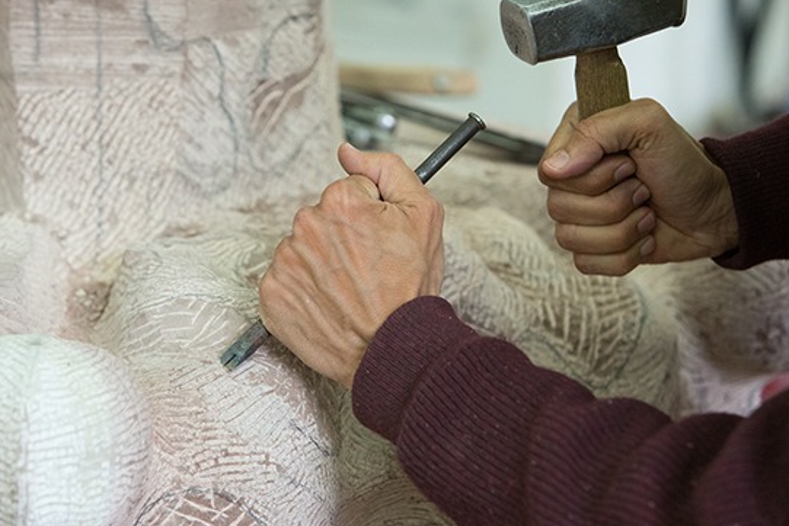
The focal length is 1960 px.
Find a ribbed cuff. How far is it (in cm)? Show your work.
Pixel: (403, 360)
Opposite edges: (361, 423), (443, 299)
Apparent span = √((443 − 361)² + (423 − 299)²) = 149 px
Physical span ≈ 8.6 cm
Distance from the camera = focal length × physical span ÷ apparent span = 1960 × 8.6 ÷ 149 = 113.1 cm
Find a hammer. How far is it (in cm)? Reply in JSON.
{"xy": [594, 19], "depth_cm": 121.9}
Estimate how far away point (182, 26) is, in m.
1.36
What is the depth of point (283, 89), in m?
1.43
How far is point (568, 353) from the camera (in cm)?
139.4
